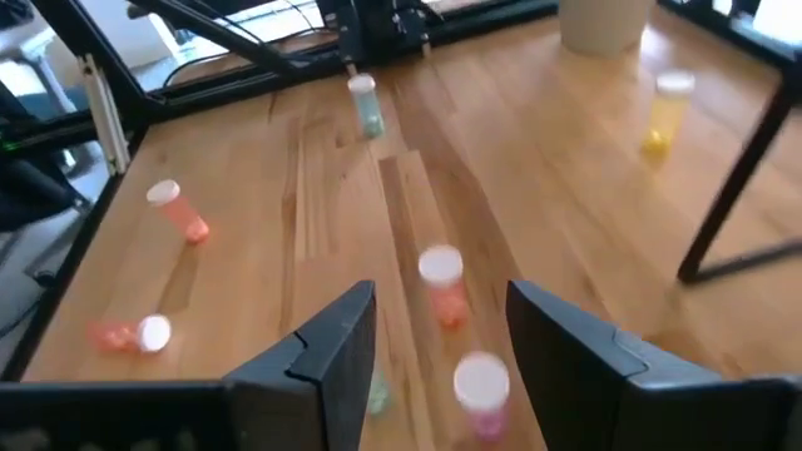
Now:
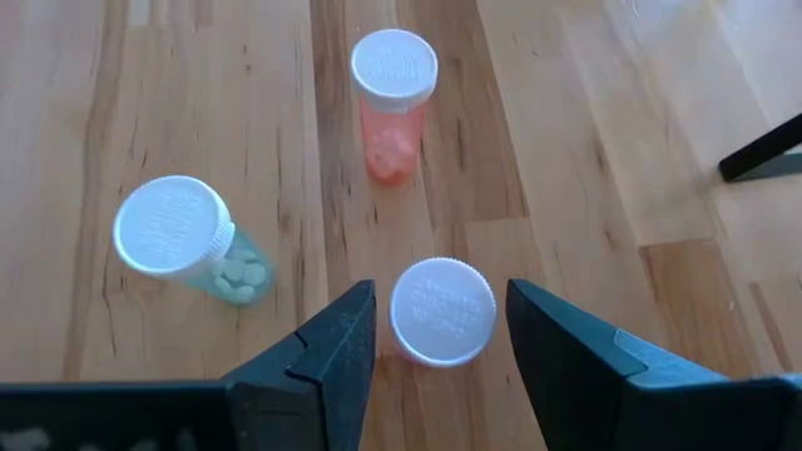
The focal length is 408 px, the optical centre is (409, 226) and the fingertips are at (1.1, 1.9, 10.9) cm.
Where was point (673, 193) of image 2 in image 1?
[647, 301]
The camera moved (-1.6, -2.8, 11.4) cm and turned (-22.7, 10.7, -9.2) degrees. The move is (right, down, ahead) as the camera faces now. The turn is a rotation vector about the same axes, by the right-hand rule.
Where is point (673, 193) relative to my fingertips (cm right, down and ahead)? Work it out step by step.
In image 1: (647, 301)
Lens distortion: small
With the camera's turn undone = (647, 301) rotated by (22.7, -10.7, 9.2) degrees = (551, 166)
Shift in x = 551 - 673 = -122 px
Pixels from centre = 551 - 409 = 142 px
Depth = (focal length × move right - pixels from centre × move ahead) / shift = (408 × (-1.6) - 142 × 11.4) / (-122) = (-652.8 - 1618.8) / (-122) = -2271.6 / (-122) = 18.6 cm
Right of the camera ≈ 12.2 cm
Down from the camera ≈ -1.5 cm
Offset = (right, down, depth) - fingertips = (12.2, -1.5, 18.6) - (1.1, 1.9, 10.9) = (11.1, -3.4, 7.7) cm
If I closed now, would that point be between the fingertips? no
